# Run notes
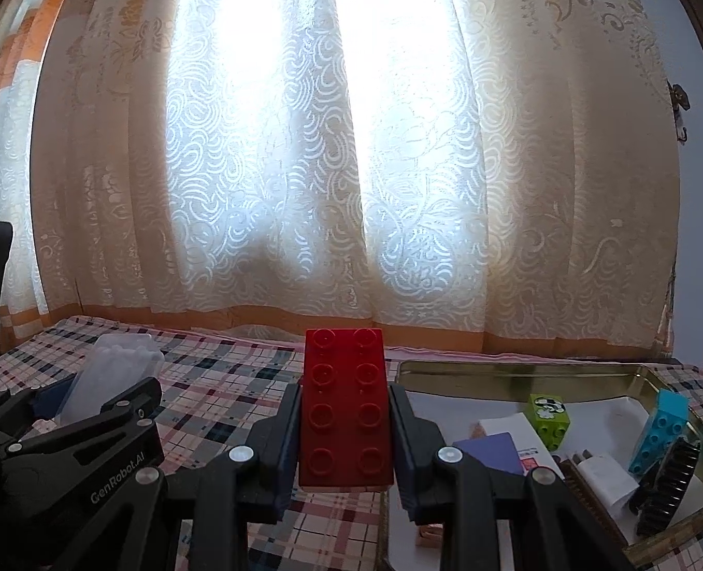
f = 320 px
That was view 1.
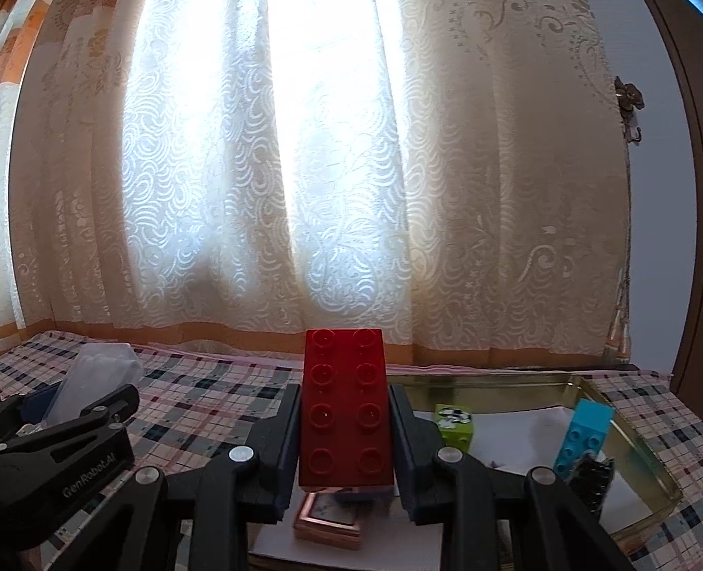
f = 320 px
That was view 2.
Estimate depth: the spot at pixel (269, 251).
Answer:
380 mm
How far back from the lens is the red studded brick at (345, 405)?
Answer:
103 mm
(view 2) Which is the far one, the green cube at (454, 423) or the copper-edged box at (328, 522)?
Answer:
The green cube
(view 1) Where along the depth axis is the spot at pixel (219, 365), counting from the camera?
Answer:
346 mm
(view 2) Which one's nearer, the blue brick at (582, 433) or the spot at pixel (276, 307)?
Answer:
The blue brick at (582, 433)
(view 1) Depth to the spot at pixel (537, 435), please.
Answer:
184 mm
